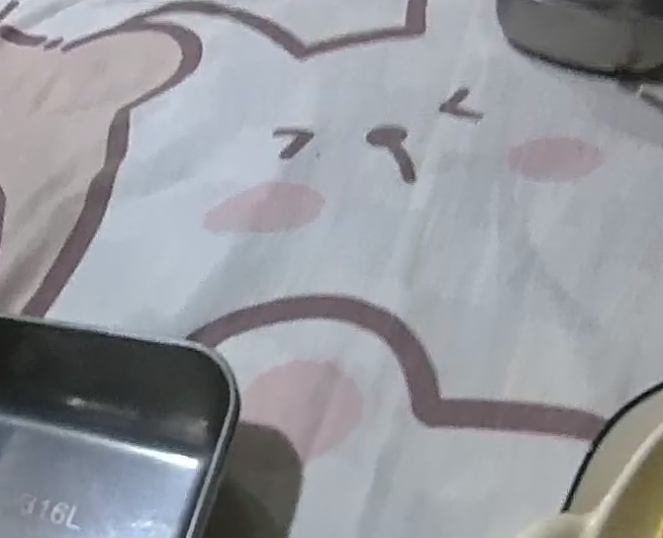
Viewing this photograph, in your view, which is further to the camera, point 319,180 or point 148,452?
point 319,180

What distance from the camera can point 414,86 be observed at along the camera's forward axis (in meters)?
0.375

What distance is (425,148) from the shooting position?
34.5 cm

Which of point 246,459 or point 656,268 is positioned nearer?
point 246,459

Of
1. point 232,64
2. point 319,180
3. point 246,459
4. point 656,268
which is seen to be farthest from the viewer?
point 232,64

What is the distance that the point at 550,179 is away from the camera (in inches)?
13.04

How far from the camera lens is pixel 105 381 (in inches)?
9.57

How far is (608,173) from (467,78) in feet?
0.296

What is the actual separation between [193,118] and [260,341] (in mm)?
143

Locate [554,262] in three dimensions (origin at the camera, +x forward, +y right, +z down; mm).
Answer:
(301, 94, -6)

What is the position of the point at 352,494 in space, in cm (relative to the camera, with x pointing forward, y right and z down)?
(24.1, 0.9, 7.5)

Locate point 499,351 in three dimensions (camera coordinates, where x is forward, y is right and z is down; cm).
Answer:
(27.5, 6.4, 2.9)

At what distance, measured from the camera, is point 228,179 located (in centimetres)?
33.8

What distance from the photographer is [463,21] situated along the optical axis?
413 mm

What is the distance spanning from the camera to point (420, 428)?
25.6 centimetres

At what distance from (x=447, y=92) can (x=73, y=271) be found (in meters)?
0.206

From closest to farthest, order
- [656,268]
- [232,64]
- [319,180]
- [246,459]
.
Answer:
[246,459] → [656,268] → [319,180] → [232,64]

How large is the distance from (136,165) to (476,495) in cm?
22.0

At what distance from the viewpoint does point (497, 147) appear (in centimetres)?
34.5

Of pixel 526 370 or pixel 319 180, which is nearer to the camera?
pixel 526 370

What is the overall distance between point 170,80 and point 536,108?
0.194 meters

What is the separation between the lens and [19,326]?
0.234 metres

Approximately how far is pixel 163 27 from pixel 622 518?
37.5cm
